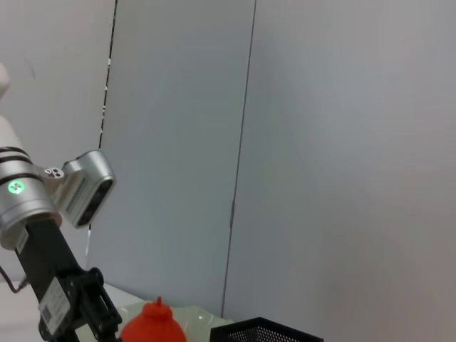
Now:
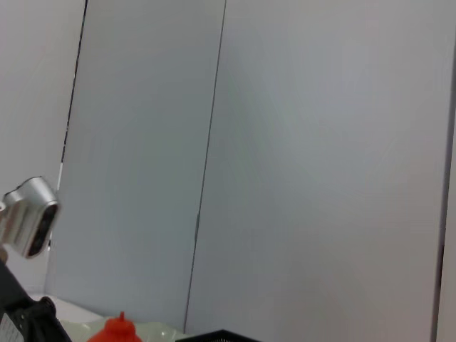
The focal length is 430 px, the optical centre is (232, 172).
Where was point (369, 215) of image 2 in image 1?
[414, 199]
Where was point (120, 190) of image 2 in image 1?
[156, 175]
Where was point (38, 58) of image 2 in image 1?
[74, 44]
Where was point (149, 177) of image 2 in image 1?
[184, 161]
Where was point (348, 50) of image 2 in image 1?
[391, 23]
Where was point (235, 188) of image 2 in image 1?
[271, 172]
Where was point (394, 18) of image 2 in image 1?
out of view
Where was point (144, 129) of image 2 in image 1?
[178, 113]
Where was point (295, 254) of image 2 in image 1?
[334, 240]
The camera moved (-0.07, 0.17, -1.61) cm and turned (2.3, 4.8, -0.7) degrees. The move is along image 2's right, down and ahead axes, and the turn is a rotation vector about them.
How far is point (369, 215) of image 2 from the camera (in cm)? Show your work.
In image 1: (414, 199)
Lens distortion: small
Corrected for the turn = (414, 199) rotated by (-2.3, -4.8, 0.7) degrees = (373, 217)
Shift in x = 373 − 369 = 4 px, too small to triangulate
Depth by eye ≈ 62.2 cm
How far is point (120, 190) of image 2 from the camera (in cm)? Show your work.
In image 1: (156, 175)
Lens distortion: small
Corrected for the turn = (156, 175) rotated by (-2.3, -4.8, 0.7) degrees = (118, 191)
Shift in x = 118 − 120 = -2 px, too small to triangulate
Depth by eye ≈ 90.2 cm
